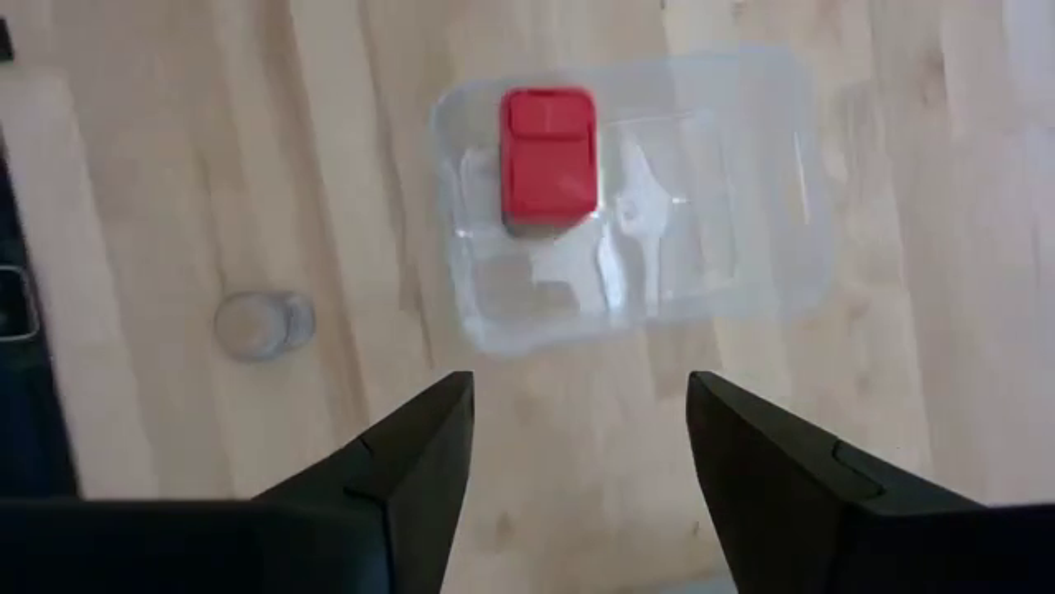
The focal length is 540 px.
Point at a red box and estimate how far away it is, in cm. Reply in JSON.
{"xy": [549, 155], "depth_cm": 26.0}
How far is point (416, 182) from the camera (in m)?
0.341
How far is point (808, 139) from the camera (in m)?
0.357
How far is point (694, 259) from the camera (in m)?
0.356
